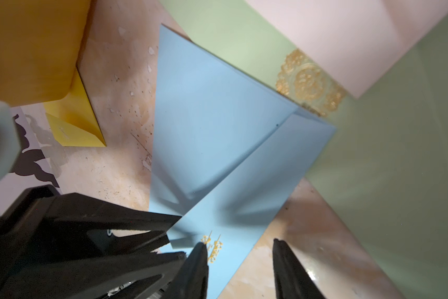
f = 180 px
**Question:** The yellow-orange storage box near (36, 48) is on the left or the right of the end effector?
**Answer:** Left

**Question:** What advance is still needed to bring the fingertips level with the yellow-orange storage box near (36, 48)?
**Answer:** About 9.9 cm

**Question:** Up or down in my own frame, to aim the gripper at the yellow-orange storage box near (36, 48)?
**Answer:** Up

